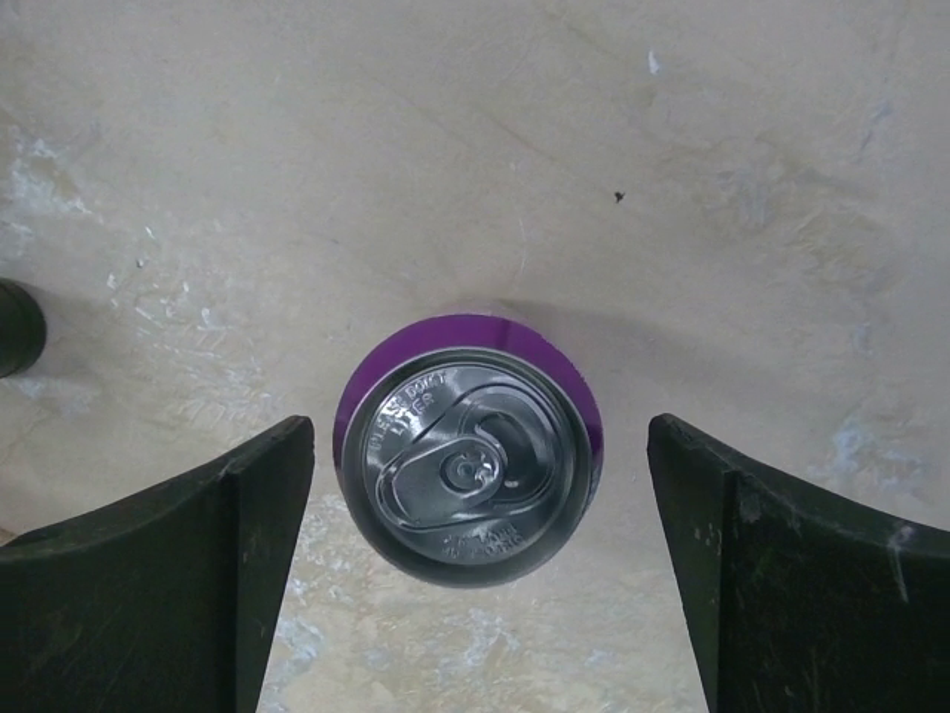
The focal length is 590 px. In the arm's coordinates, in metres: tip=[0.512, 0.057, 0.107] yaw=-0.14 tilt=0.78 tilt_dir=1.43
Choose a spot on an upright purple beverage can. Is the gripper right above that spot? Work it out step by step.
Upright purple beverage can: pixel (469, 464)
Where the gripper would land: (480, 426)
Offset right in the picture ~ -0.002 m
Offset up in the picture ~ -0.002 m
Picture right, in the arm's axes = (cos(yaw), sin(yaw)) = (cos(-0.14), sin(-0.14)) = (0.990, -0.140)
Picture up, in the arm's axes = (-sin(yaw), cos(yaw)) = (0.140, 0.990)
Move = offset right * picture right + offset up * picture up = -0.002 * (0.990, -0.140) + (-0.002) * (0.140, 0.990) = (-0.002, -0.002) m
New position = tip + move = (0.512, 0.057) + (-0.002, -0.002) = (0.510, 0.055) m
Length of the move = sqrt((-0.002)**2 + (-0.002)**2) = 0.003 m
Lined up (within 0.02 m)? 0.003 < 0.02, so yes
